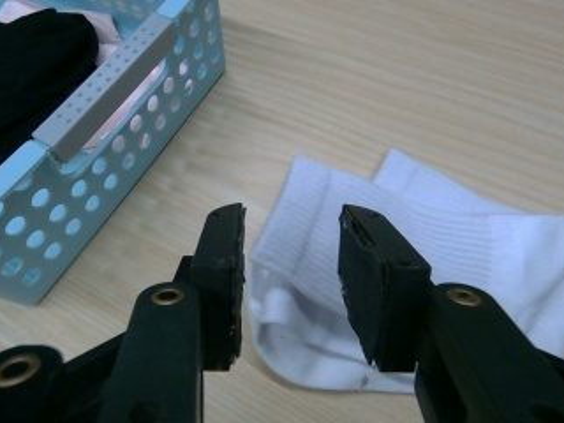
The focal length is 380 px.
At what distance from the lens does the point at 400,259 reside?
0.075m

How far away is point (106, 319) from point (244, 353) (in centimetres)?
7.2

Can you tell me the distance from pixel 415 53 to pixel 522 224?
0.138 metres

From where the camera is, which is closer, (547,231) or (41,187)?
(41,187)

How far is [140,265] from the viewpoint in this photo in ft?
0.663

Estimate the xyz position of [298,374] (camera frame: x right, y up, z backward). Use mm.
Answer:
(7, -74, -173)

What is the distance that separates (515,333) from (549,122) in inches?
9.20

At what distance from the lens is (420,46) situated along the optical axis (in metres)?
0.274

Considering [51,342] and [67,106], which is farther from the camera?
[51,342]

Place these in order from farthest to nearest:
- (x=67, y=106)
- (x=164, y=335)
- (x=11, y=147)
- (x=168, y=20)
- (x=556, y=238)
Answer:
(x=11, y=147)
(x=556, y=238)
(x=168, y=20)
(x=67, y=106)
(x=164, y=335)

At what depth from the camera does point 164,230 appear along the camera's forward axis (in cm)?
21.1

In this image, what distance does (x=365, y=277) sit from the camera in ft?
0.270

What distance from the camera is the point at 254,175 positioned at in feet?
0.745

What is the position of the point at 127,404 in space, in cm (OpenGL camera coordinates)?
(-1.9, -2.4, -4.6)

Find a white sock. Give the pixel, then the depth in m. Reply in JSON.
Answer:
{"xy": [457, 238], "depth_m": 0.207}

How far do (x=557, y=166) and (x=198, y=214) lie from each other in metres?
0.209

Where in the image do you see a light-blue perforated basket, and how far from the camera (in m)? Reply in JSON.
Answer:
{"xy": [64, 212], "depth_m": 0.176}

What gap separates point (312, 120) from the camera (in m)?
0.245

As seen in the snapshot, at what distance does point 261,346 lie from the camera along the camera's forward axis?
6.83 inches
